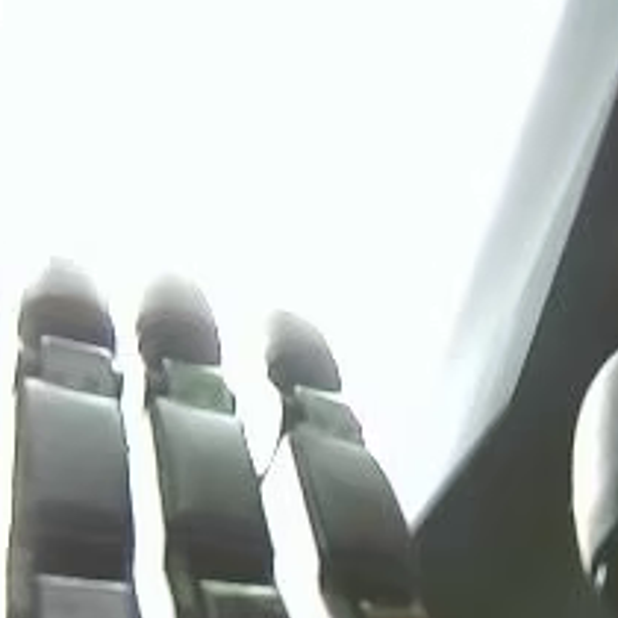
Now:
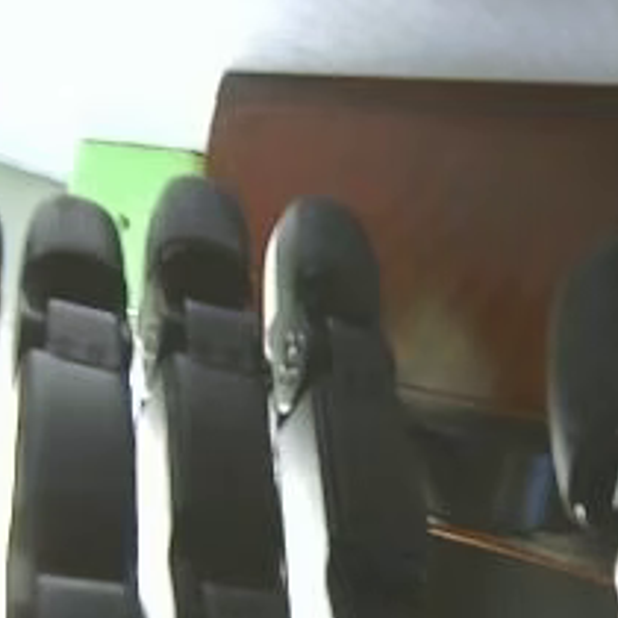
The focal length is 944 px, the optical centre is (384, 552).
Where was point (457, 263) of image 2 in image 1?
out of view
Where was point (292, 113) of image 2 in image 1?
out of view
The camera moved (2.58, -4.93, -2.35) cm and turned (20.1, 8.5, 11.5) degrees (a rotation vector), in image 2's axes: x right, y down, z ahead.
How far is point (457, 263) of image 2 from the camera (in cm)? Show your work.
In image 1: out of view, so can't triangulate
Estimated depth ≈ 18.4 cm
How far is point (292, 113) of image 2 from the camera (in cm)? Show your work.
In image 1: out of view, so can't triangulate
Estimated depth ≈ 20.2 cm
